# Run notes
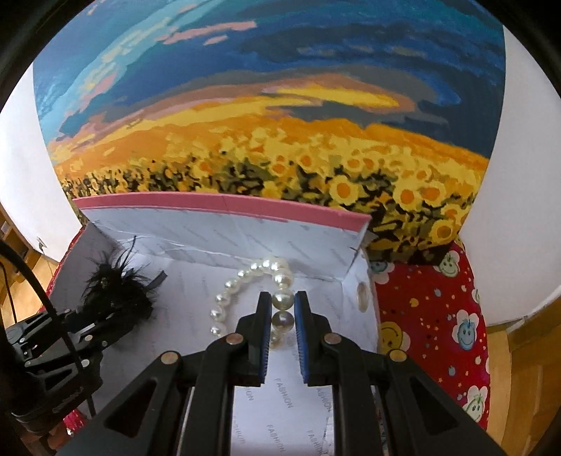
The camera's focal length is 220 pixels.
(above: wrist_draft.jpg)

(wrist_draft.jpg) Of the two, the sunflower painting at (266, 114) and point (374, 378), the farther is the sunflower painting at (266, 114).
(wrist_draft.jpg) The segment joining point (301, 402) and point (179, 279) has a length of 0.146 metres.
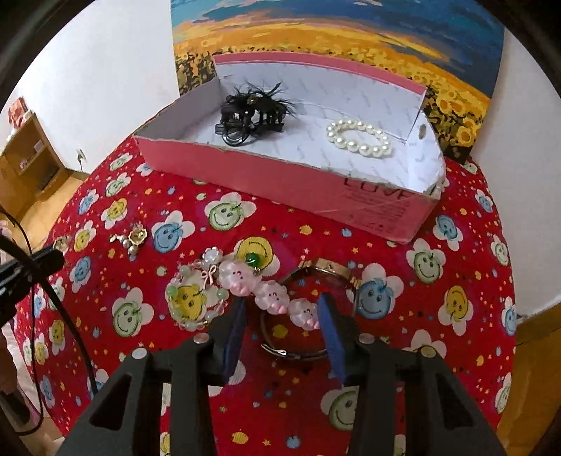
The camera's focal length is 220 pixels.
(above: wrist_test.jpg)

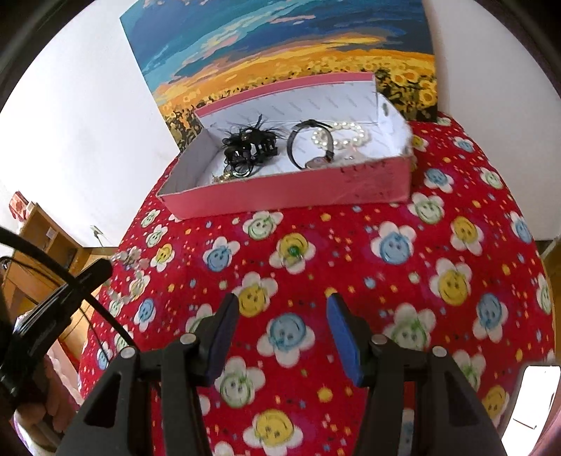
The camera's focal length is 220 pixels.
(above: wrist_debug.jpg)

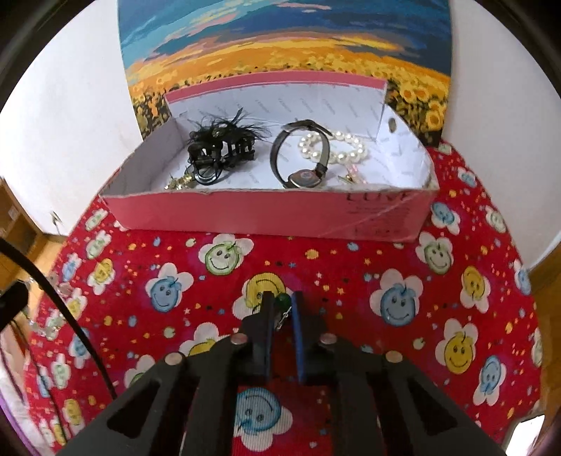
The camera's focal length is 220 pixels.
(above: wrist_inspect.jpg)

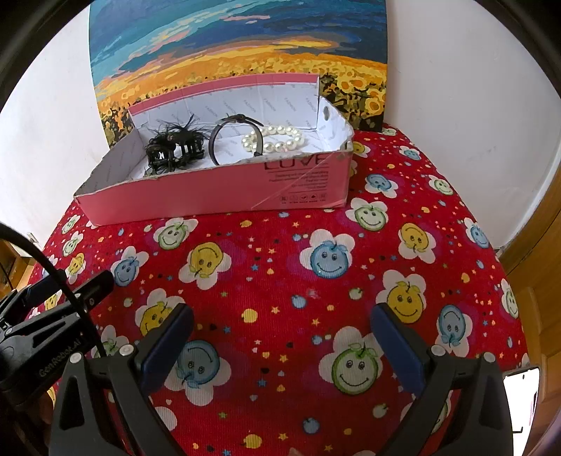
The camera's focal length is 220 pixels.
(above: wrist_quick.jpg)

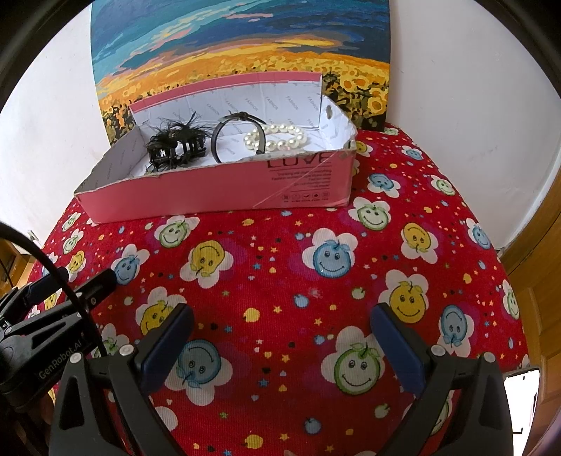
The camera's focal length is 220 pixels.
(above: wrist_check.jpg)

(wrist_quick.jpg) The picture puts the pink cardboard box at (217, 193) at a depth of 0.155 metres.
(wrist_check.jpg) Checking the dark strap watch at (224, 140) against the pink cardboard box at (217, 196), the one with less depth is the pink cardboard box.
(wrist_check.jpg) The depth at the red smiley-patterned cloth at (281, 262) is 0.141 metres.
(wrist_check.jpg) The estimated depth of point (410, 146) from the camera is 0.250 metres.
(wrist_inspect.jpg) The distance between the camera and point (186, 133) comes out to 0.259 metres.
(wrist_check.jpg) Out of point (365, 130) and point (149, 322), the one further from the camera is point (365, 130).
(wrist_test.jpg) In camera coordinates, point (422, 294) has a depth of 0.127 metres.
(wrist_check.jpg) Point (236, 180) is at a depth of 0.146 metres.
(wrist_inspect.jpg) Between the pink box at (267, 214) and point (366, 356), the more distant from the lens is the pink box at (267, 214).
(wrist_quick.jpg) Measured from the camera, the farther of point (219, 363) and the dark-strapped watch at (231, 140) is the dark-strapped watch at (231, 140).
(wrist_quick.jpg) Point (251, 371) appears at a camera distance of 0.099 metres.
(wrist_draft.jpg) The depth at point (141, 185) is 0.165 metres.
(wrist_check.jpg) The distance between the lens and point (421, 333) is 0.102 metres.
